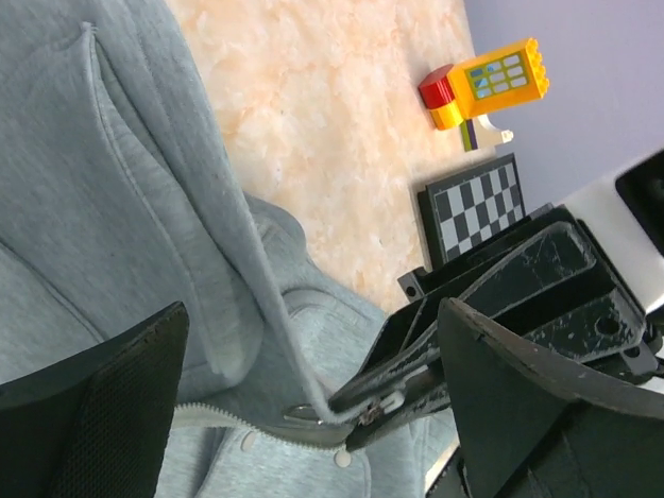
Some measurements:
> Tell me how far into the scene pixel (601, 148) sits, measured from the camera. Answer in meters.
It's roughly 0.727 meters from the lens.
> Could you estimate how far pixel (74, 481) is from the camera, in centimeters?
7.6 centimeters, roughly.
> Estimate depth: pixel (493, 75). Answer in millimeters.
The depth is 562 millimeters.
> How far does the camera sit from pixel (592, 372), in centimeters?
9.1 centimeters or so.
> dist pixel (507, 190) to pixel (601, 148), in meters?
My estimate is 0.155 meters.
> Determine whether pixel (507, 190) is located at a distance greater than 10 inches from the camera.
yes
